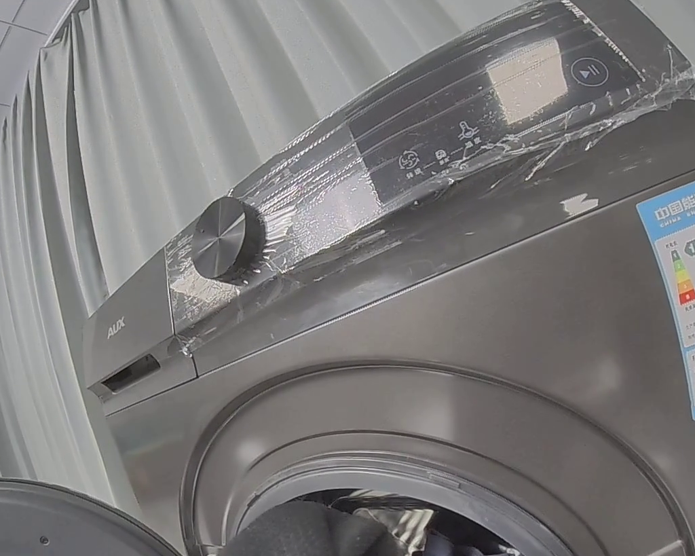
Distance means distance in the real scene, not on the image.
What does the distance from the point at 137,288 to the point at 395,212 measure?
0.256 m

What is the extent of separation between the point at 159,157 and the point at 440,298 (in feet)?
3.667

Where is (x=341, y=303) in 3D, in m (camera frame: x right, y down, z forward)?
(-0.004, 0.015, 0.211)

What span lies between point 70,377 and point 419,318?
4.673ft

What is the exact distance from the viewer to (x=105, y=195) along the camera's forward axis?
1149 millimetres

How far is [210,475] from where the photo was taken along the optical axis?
0.913ft

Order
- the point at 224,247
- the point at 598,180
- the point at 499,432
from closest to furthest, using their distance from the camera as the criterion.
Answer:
the point at 598,180 < the point at 499,432 < the point at 224,247

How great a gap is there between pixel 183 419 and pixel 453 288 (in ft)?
0.827

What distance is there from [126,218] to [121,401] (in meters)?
1.035

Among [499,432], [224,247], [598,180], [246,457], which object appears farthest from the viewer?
[246,457]

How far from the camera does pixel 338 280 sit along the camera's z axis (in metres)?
0.212

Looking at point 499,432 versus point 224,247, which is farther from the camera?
point 224,247

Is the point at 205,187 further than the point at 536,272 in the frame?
Yes

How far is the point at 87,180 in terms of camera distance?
1.182 m

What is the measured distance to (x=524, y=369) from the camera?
17.2 centimetres

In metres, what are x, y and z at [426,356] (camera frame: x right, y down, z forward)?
(0.045, 0.042, 0.193)

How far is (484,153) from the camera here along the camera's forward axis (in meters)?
0.172

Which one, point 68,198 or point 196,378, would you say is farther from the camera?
point 68,198

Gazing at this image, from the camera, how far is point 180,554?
10.57 inches

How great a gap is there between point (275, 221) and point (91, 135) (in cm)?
150.5

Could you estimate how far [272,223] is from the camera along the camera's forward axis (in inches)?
9.06

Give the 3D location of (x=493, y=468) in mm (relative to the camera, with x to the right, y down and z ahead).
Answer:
(90, 109, 185)

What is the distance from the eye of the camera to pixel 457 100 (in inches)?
7.24
